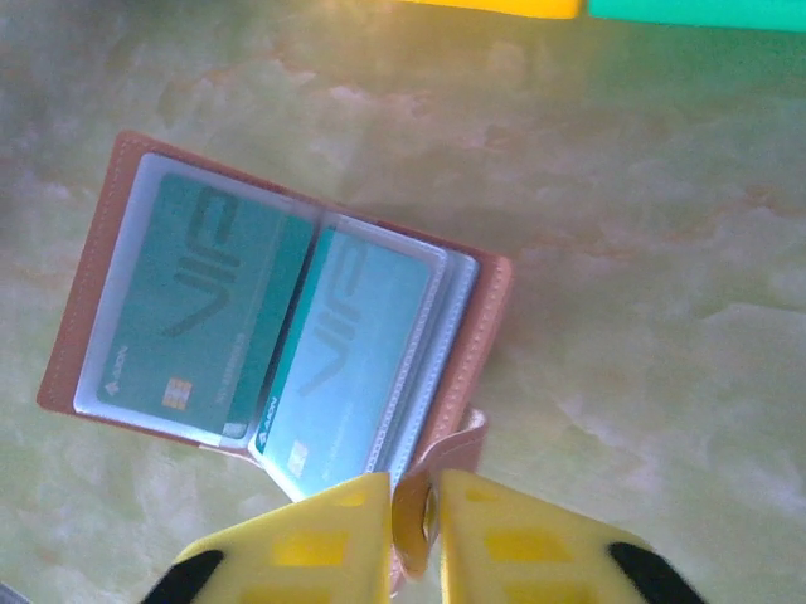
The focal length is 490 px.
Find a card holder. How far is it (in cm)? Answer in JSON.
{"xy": [85, 361], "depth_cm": 17.0}
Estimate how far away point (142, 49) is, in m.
0.216
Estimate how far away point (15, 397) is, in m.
0.236
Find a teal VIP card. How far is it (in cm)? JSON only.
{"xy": [222, 252], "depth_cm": 17.2}
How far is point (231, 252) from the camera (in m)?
0.172
